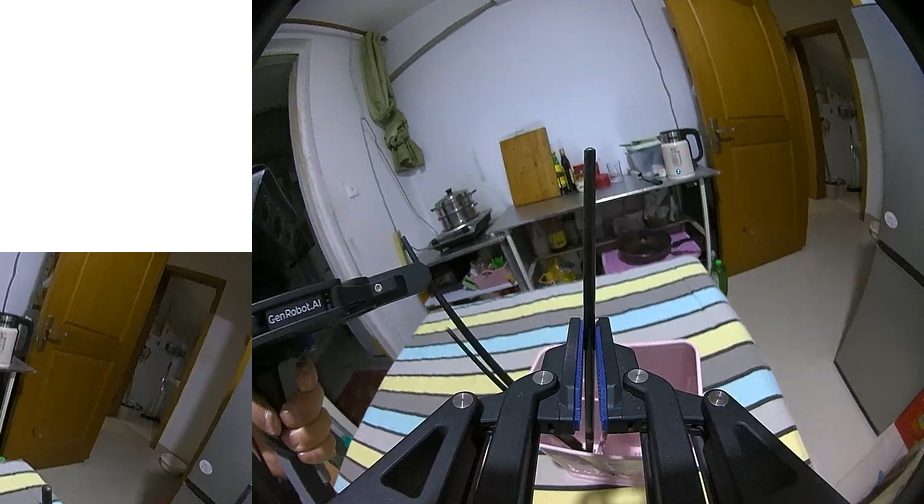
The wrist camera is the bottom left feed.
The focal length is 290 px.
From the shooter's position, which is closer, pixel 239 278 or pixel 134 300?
pixel 134 300

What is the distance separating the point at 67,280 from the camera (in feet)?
4.647

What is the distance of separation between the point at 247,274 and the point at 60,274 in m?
2.146

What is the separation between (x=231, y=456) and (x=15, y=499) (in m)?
0.822

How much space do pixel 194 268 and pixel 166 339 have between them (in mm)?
1207

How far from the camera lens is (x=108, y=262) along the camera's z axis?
156.3 centimetres

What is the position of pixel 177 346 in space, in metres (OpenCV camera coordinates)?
(0.754, -0.477, 4.149)

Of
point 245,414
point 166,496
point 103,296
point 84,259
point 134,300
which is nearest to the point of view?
point 245,414

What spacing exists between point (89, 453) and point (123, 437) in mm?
927

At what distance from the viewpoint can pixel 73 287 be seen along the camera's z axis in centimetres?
146.0

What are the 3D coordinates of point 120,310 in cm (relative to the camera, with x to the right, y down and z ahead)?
(-1.6, -42.7, 180.4)

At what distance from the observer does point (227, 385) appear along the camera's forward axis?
2.772m

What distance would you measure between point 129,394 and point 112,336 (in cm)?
198.0

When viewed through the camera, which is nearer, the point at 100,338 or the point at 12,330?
the point at 12,330

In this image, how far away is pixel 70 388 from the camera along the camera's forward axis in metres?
1.730

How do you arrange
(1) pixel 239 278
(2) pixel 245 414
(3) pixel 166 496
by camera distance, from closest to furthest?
(2) pixel 245 414 < (3) pixel 166 496 < (1) pixel 239 278

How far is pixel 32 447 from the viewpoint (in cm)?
166.2

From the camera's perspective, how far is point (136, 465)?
2545mm

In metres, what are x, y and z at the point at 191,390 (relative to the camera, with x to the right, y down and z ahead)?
(0.691, 0.103, 2.995)

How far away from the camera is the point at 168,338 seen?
4.014 meters

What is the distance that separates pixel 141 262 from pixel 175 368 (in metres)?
2.573

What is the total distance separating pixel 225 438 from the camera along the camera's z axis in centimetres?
104.7

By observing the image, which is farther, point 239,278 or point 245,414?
point 239,278
